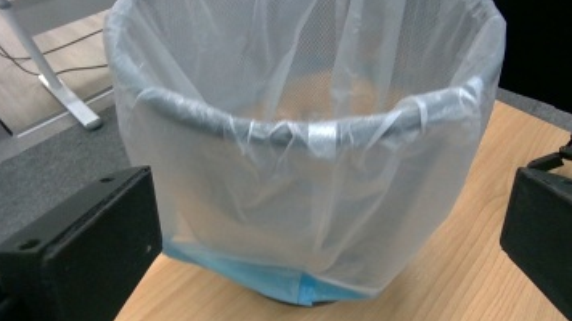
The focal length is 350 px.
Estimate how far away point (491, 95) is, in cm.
17.0
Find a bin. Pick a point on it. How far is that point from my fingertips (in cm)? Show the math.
Where the fingertips would meet: at (339, 189), depth ≈ 11.2 cm
Bin: at (306, 151), depth ≈ 14.1 cm
Forward = object depth − fingertip depth = 14.1 − 11.2 = 2.9 cm
Right of the fingertips ≈ -1.1 cm
Down from the fingertips ≈ -1.5 cm
Distance = √(forward² + right² + down²) = √(2.9² + (-1.1)² + (-1.5)²) = 3.4 cm
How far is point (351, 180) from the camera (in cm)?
15.7
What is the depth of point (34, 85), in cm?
162.5
